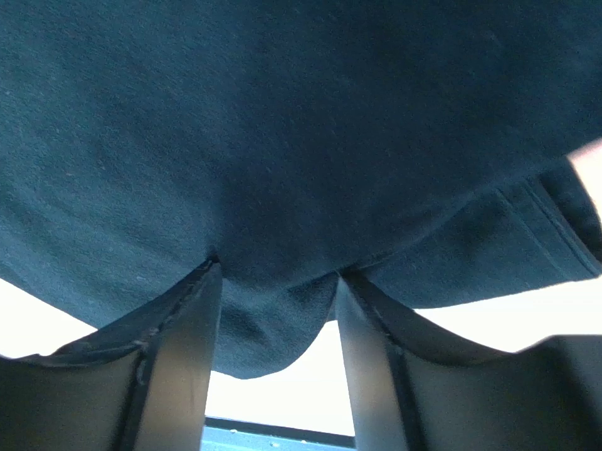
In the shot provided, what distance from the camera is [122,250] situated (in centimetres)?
14.7

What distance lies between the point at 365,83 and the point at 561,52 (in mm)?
45

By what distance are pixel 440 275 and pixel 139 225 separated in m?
0.107

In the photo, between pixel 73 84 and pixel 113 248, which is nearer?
pixel 73 84

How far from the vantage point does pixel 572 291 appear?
17.8 cm

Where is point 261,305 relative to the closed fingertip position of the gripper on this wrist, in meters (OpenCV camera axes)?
(-0.006, 0.015, 0.008)

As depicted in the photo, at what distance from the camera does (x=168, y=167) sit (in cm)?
12.4

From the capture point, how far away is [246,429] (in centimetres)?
38.5

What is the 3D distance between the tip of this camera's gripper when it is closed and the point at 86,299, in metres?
0.084

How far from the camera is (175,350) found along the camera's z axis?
8.8 centimetres

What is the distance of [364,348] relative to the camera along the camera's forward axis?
0.317ft

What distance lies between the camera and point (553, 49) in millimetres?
97

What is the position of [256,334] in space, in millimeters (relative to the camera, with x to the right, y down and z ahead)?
(-19, 46, 170)

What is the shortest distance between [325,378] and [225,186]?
19.6 centimetres

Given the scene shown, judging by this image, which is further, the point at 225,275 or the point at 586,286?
the point at 586,286

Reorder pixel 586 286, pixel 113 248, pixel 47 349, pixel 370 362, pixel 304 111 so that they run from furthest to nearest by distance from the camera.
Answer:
pixel 47 349 > pixel 586 286 > pixel 113 248 > pixel 304 111 > pixel 370 362

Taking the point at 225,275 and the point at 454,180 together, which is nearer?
the point at 454,180

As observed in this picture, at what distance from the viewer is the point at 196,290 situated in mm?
113

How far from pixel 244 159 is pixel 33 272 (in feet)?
0.354

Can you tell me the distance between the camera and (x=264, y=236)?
13.4 cm

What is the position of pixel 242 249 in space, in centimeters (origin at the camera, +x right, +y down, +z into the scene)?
(-2.0, 0.8, 13.9)

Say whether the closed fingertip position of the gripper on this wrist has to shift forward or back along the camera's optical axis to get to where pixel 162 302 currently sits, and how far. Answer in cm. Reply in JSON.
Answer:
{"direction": "back", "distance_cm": 4.6}

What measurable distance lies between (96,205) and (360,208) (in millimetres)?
90

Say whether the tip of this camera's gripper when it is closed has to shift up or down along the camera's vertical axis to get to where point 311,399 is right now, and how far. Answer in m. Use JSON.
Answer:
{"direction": "down", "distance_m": 0.116}

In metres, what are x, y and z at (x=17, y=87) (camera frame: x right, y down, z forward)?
(-0.087, -0.042, 0.118)

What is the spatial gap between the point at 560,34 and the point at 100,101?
121 mm

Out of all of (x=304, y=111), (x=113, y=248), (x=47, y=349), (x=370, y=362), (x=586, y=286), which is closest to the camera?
(x=370, y=362)
